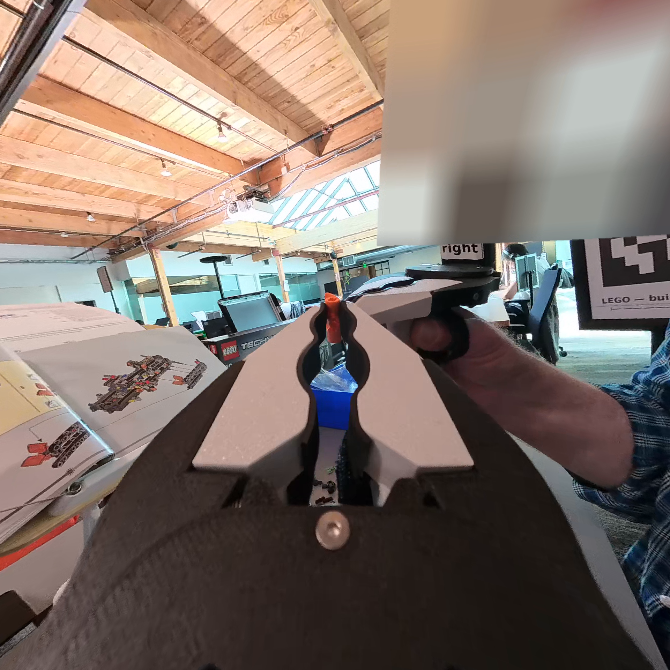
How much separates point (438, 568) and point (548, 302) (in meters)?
2.217

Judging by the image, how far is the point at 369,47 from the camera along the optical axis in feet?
9.414

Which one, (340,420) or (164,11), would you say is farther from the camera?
(164,11)

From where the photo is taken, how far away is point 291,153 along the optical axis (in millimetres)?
4417

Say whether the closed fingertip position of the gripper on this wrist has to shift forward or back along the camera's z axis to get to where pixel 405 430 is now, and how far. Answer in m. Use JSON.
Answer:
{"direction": "back", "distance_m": 0.080}

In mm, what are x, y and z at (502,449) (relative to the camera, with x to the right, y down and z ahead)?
(40, 27, 67)

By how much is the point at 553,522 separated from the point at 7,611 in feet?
2.037

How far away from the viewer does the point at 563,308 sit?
413.3 cm

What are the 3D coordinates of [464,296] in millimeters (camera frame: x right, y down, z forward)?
(85, -25, 184)

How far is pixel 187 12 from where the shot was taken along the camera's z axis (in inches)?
88.29

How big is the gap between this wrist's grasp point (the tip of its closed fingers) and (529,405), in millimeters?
198

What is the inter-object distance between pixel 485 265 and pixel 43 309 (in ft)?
2.183

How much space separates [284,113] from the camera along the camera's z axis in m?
3.633

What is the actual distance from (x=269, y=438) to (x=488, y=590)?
4.9 cm

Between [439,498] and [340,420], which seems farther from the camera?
[340,420]

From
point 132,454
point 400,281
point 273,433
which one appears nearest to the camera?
point 273,433

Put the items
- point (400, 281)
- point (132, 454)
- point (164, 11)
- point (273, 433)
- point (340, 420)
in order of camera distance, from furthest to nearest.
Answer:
point (164, 11)
point (340, 420)
point (132, 454)
point (400, 281)
point (273, 433)

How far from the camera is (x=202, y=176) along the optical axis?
4756mm

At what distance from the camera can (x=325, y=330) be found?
12.9 centimetres

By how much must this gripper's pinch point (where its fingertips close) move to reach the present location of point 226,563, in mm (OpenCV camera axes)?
(-18, 52, -106)

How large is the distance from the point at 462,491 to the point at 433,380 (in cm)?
3.3

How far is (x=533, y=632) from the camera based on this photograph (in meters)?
0.039

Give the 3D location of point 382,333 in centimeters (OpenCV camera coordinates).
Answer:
(1.8, 0.0, 10.8)

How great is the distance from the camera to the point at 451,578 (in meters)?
0.044

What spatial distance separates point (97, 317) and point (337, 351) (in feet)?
2.246

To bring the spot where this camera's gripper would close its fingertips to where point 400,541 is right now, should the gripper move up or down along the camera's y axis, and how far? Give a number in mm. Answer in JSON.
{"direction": "down", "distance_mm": 51}

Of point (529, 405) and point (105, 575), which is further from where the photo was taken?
point (529, 405)
